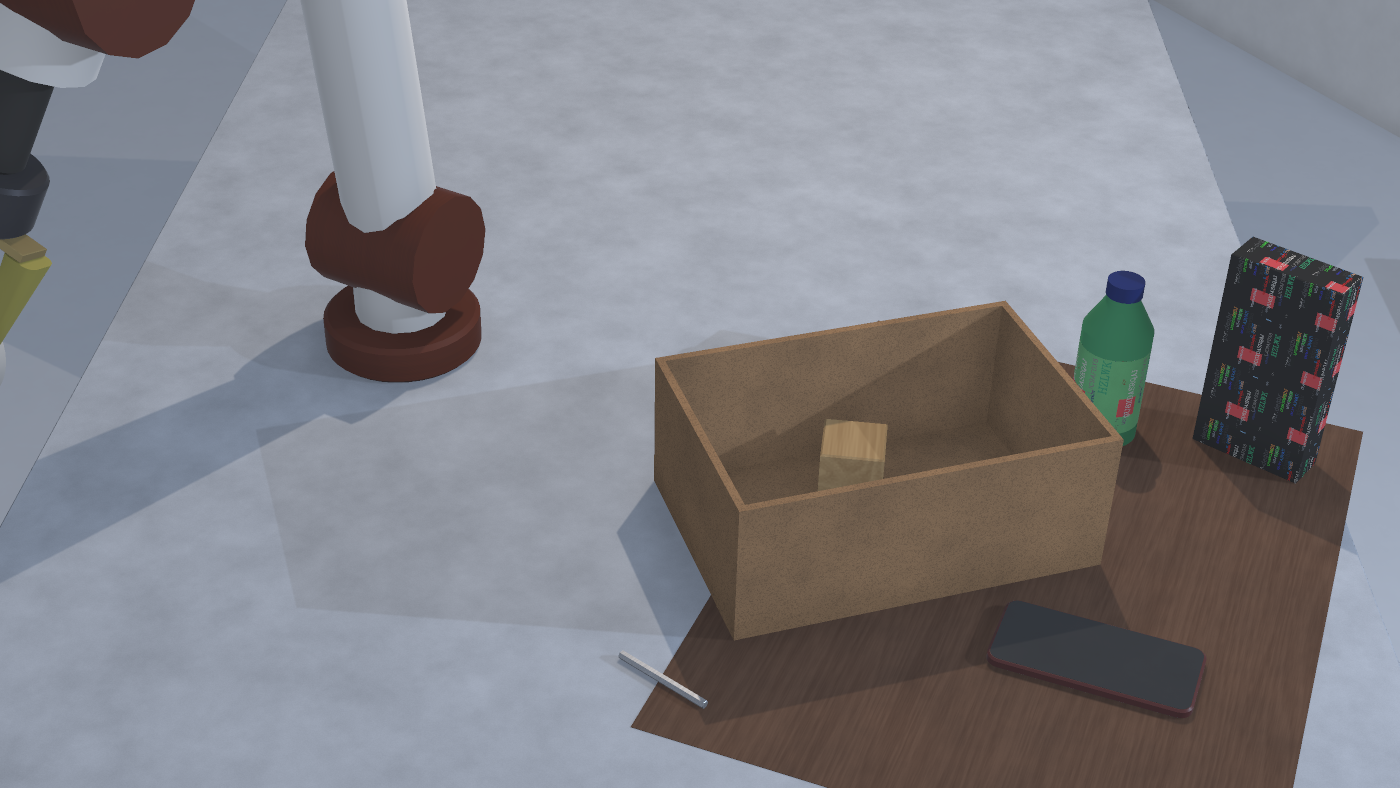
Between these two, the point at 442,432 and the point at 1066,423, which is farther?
the point at 442,432

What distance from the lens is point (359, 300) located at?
165.1cm

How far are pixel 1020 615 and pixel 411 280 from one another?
22.47 inches

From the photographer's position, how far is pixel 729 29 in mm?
2272

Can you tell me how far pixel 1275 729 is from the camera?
132.7cm

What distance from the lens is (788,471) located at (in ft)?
5.098

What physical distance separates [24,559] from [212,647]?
0.188 m

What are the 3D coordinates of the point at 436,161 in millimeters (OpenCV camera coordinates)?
(-275, -243, 1985)

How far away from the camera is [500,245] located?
1.847m

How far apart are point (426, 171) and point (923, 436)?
47.1cm

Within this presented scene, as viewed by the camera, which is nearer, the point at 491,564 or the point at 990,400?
the point at 491,564

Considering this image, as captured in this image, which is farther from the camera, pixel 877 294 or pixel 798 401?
pixel 877 294

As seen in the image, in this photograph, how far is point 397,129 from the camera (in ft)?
5.031

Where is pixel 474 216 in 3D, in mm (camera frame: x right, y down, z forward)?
(-194, -153, 1637)

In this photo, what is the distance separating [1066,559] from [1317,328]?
10.62 inches

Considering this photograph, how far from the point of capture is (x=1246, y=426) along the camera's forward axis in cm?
156.6

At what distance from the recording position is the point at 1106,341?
1.538 m
